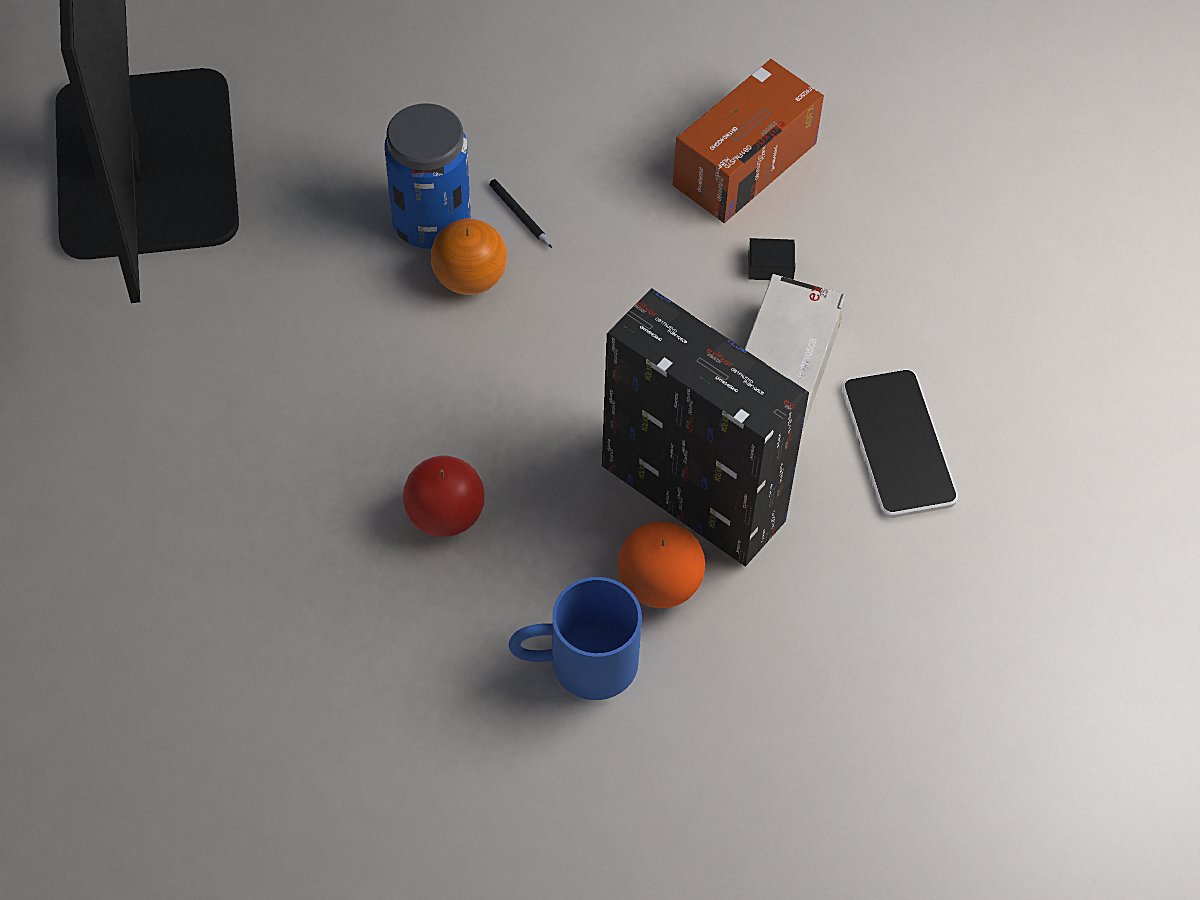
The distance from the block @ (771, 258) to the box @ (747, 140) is 0.1 m.
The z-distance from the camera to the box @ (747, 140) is 2.1 m.
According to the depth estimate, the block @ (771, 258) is 2.1 m from the camera.
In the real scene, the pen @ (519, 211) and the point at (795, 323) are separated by 0.3 m, point to point.
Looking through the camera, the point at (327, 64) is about 2.2 m away.
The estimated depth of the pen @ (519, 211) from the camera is 2.1 m.
